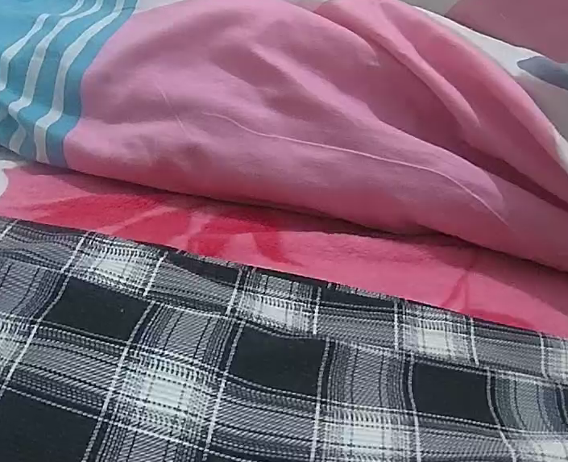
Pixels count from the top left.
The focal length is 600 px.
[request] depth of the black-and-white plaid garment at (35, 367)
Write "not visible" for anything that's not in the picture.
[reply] 0.169 metres
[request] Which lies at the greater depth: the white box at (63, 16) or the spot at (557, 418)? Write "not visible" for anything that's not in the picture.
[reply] not visible
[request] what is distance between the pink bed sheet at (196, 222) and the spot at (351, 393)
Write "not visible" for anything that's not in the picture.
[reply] 0.147 metres
